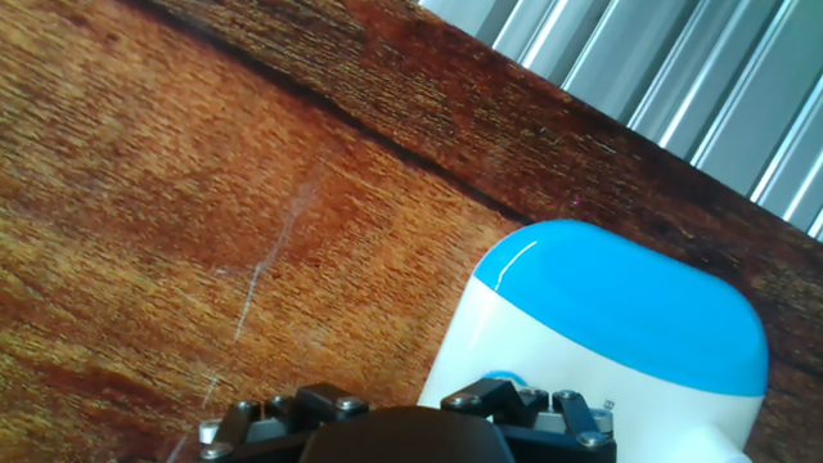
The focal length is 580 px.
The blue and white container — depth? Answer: 26.9 centimetres.
